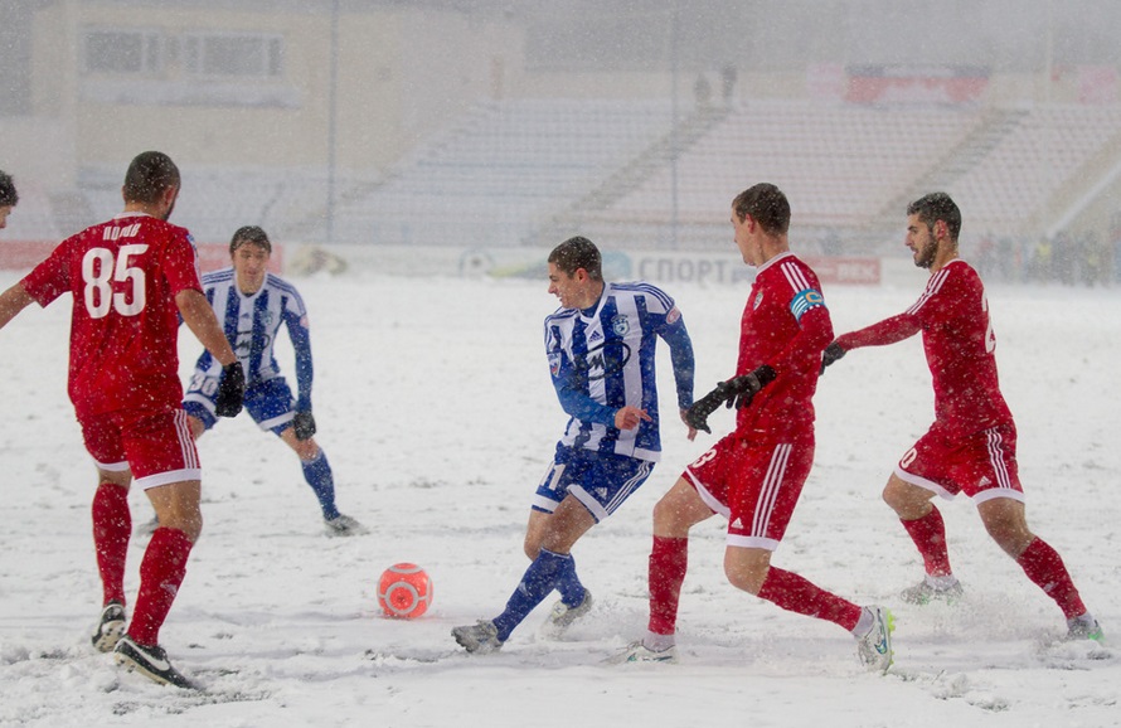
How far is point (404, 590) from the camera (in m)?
9.69
